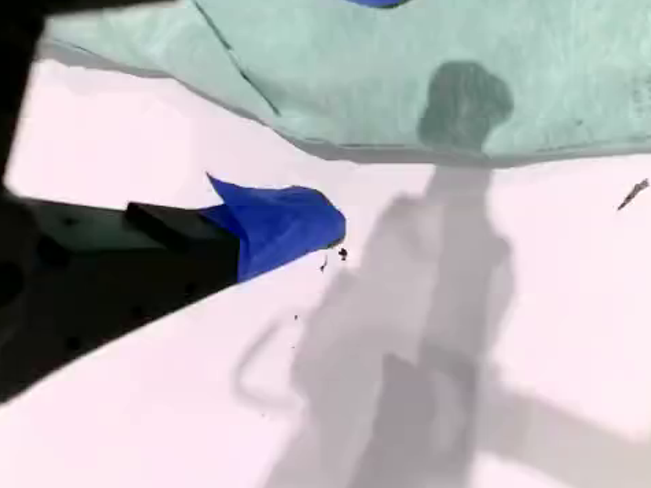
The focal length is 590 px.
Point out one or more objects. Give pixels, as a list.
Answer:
- tshirt (580, 17)

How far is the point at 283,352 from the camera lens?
0.160m

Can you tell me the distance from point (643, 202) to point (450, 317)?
47 mm

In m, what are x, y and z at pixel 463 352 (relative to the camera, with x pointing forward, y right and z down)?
(0.125, 0.030, 0.026)

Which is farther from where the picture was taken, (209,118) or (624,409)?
(209,118)

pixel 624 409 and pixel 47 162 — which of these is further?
pixel 47 162

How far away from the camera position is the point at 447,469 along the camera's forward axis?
127mm

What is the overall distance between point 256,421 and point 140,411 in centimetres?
5.3

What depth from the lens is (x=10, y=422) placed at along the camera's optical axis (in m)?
0.249

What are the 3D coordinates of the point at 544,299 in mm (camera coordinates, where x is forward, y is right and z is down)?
(113, 44, 12)

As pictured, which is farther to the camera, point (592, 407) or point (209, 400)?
point (209, 400)

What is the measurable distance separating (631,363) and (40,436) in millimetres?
214

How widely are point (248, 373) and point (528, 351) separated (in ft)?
0.272

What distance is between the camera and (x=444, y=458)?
0.418ft

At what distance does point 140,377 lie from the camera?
200 millimetres

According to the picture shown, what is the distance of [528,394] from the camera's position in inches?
4.54

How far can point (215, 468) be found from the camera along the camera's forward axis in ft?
0.572

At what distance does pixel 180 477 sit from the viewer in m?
0.184
